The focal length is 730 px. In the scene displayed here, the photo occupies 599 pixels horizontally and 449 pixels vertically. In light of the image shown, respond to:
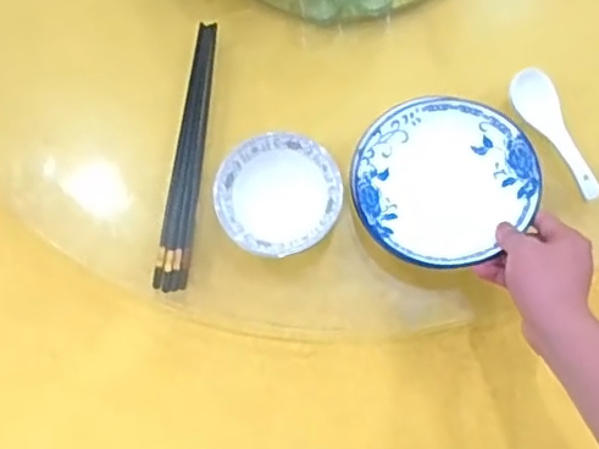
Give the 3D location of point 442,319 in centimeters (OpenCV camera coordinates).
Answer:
(13.5, 8.9, 68.0)

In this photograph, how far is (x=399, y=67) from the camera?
0.75 meters

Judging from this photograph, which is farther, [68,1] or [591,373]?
[68,1]

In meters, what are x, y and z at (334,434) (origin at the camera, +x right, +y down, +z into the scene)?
(0.033, 0.193, 0.669)

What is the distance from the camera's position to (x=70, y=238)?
2.329 ft

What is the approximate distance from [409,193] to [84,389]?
1.136 feet

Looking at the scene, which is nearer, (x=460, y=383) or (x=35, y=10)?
(x=460, y=383)

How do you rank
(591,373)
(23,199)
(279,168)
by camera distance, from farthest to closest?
(23,199), (279,168), (591,373)

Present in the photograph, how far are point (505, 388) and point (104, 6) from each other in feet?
1.83

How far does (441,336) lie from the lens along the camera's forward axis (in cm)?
67.8

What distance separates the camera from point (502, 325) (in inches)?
26.33

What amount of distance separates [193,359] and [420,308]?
21.8 centimetres

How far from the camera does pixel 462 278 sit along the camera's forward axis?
2.226 feet

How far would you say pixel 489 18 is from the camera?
2.497 feet

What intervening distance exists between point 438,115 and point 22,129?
414 millimetres

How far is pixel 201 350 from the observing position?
0.69m

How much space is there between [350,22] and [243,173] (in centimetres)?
22.7

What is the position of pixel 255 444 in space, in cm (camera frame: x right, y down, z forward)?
(-3.9, 20.1, 67.1)

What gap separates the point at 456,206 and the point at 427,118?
0.301 feet

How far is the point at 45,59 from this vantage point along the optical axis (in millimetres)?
758

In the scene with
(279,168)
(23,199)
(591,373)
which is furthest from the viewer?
(23,199)

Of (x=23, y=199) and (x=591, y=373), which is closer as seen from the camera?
(x=591, y=373)

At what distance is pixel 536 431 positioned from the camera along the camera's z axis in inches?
25.68
